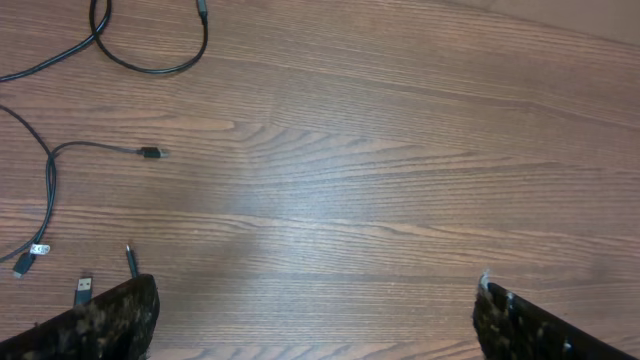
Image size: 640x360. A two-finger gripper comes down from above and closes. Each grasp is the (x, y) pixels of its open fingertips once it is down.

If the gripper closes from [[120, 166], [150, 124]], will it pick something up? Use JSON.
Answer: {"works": false, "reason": "slips"}

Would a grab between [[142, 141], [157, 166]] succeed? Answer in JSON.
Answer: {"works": true}

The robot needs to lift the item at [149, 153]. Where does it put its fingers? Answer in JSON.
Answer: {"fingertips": [[149, 166], [155, 140]]}

